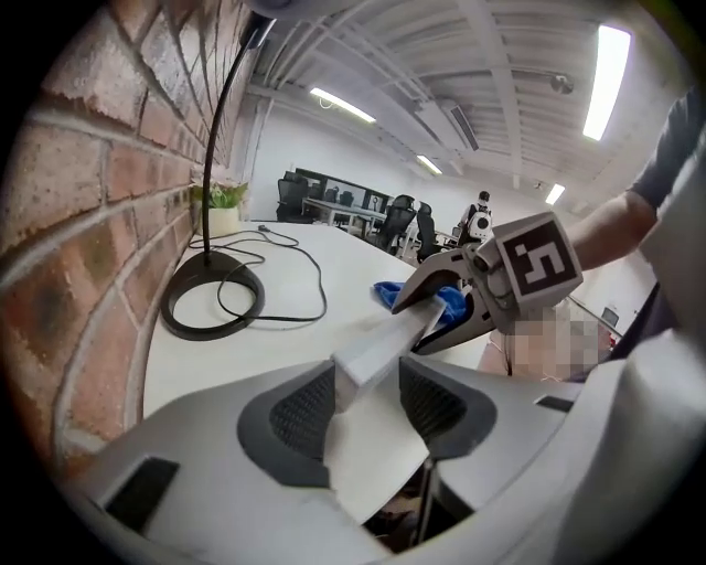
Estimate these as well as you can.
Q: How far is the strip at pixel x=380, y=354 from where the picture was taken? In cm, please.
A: approx. 12.8 centimetres
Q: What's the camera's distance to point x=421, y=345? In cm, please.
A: approx. 17.6 centimetres
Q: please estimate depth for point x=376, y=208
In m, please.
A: approx. 4.719 metres
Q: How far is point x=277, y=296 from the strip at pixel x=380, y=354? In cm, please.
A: approx. 18.4 centimetres
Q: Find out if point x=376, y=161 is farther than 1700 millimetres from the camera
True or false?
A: true
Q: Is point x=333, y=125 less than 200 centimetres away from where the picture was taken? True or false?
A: false
